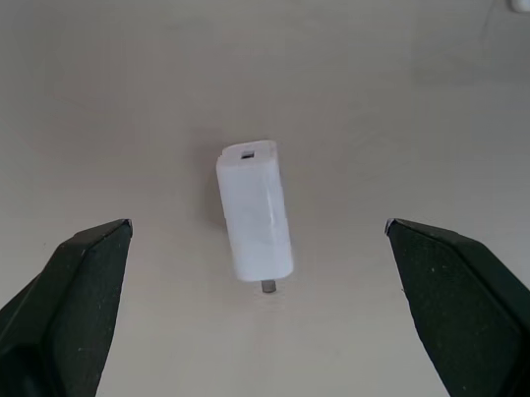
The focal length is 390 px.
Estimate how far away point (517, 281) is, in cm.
6.6
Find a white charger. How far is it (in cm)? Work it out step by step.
Location: (254, 209)
Opposite edges: (224, 218), (284, 208)
Apparent size = sqrt((284 - 224)**2 + (218 - 208)**2) = 61 px
Physical size ~ 2.2 cm
Depth = focal length * physical size / apparent size = 390 * 2.2 / 61 = 14.1 cm
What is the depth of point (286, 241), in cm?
14.6
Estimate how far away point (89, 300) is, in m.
0.072
